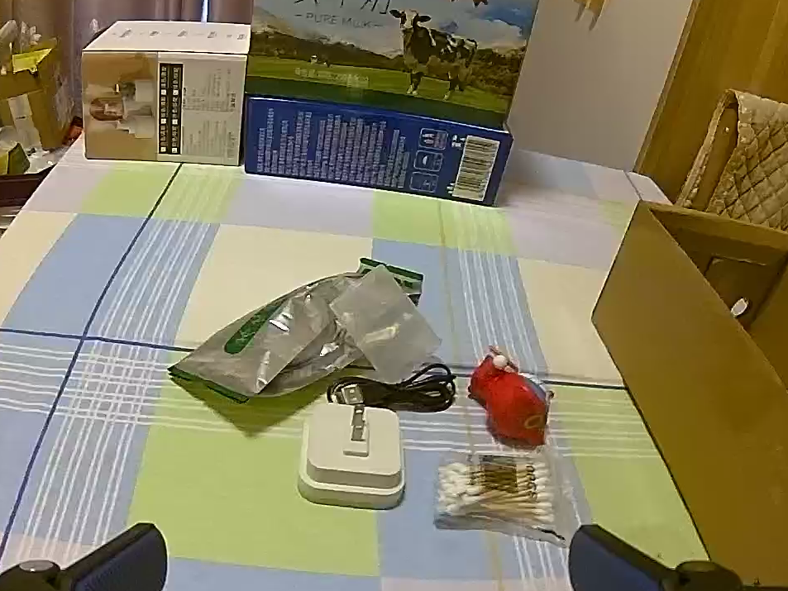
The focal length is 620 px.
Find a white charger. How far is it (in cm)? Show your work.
Pixel: (353, 465)
Opposite edges: (300, 449), (403, 462)
Size in the image = √((403 − 300)² + (462 − 449)²) = 104 px
True size ≈ 6.1 cm
Distance = focal length × true size ÷ size in the image = 620 × 6.1 ÷ 104 = 36.4 cm
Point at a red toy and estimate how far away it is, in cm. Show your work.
Pixel: (509, 397)
Opposite edges: (473, 371), (545, 437)
Size in the image = √((545 − 473)² + (437 − 371)²) = 98 px
True size ≈ 7.0 cm
Distance = focal length × true size ÷ size in the image = 620 × 7.0 ÷ 98 = 44.3 cm
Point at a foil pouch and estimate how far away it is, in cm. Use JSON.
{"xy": [294, 339], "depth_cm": 41.5}
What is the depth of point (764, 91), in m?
0.71
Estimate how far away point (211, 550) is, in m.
0.33
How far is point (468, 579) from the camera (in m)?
0.34
